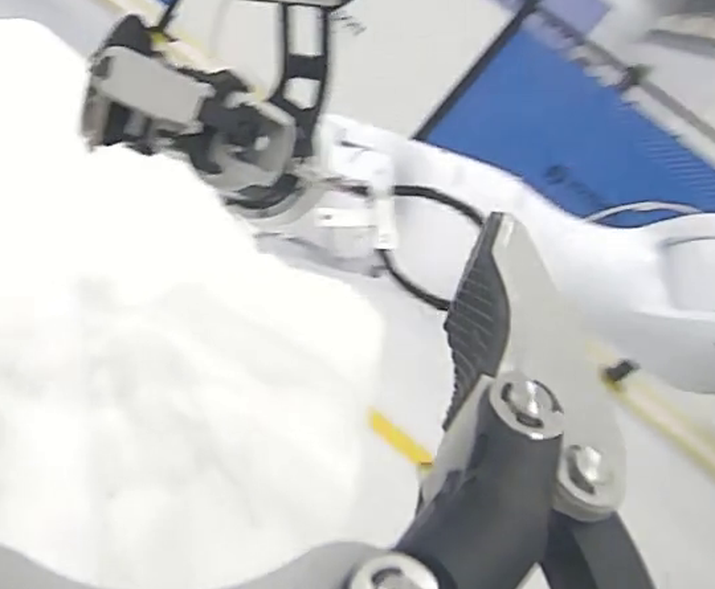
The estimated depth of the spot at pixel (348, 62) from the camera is 299.8 centimetres.
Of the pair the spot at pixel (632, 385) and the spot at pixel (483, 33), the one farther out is the spot at pixel (632, 385).
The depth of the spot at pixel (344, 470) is 55.3 centimetres.
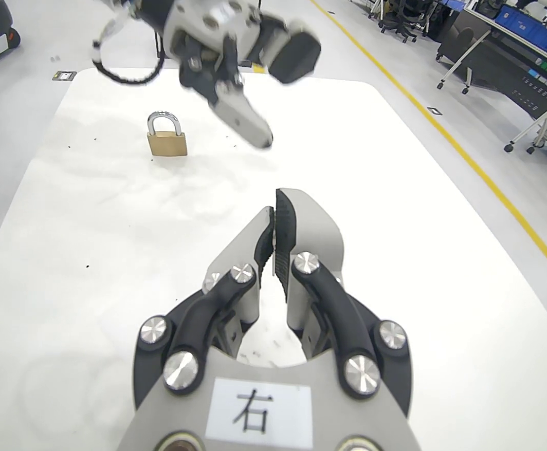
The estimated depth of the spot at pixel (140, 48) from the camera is 188.0 centimetres.
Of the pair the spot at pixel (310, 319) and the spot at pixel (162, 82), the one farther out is the spot at pixel (162, 82).
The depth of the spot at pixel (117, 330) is 19.2 centimetres.
